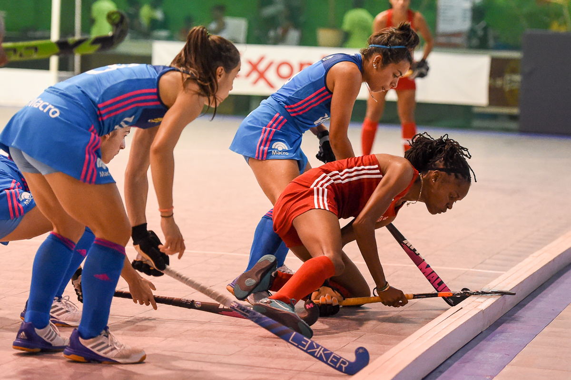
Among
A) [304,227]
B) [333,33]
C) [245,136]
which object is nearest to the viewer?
[304,227]

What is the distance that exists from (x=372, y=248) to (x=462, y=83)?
19.4m

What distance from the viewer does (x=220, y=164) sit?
16953 millimetres

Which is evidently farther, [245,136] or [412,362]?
[245,136]

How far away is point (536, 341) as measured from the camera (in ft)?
20.9

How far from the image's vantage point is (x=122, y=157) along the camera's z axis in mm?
17641

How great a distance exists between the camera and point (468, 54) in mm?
25594

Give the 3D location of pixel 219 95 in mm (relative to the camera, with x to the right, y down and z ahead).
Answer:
(-249, -354, 5660)

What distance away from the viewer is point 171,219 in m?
5.64

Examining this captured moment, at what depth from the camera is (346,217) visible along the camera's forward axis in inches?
278

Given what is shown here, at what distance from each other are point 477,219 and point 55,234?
21.0 feet

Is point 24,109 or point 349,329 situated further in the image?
point 349,329

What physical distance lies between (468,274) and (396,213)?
1.41 meters

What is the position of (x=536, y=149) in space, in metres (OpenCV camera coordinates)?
(3.55, -0.58, 21.25)

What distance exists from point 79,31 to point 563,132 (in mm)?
9696

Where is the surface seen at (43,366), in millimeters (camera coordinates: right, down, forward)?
(-863, 629, 5367)

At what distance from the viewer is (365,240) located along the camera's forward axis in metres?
6.37

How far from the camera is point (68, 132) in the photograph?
5.24 meters

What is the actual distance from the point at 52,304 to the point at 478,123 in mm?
20439

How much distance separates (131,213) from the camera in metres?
6.21

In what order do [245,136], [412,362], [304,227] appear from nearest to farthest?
1. [412,362]
2. [304,227]
3. [245,136]

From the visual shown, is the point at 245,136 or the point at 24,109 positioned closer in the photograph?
the point at 24,109

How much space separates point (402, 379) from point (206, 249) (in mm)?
4481
